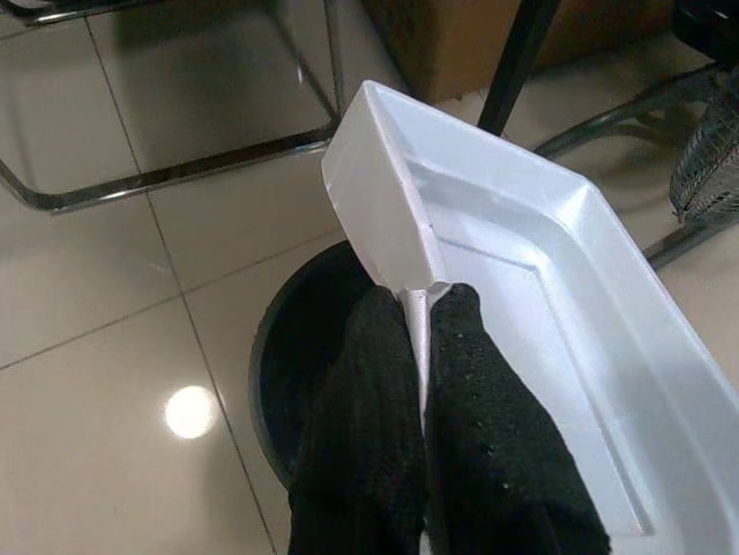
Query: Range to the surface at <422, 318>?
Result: Approx. 8.0 cm
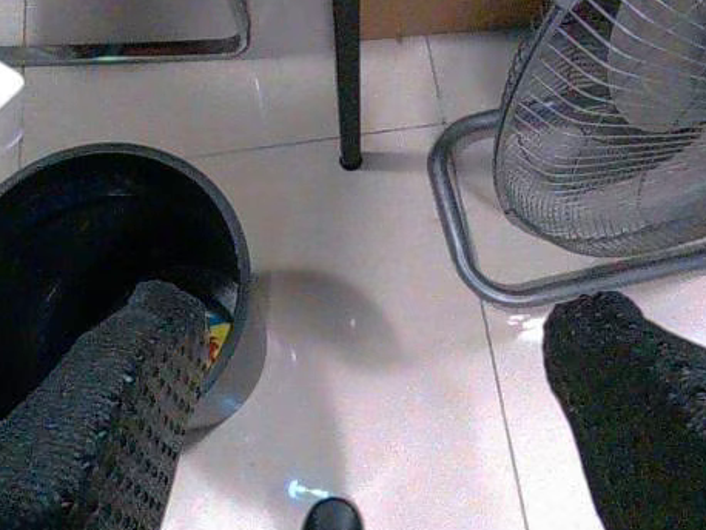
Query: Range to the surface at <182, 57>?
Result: Approx. 85.6 cm
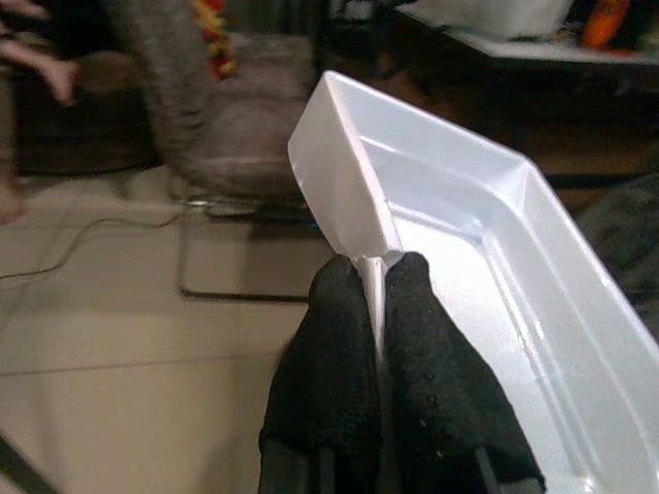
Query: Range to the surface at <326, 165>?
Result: Approx. 12.4 cm
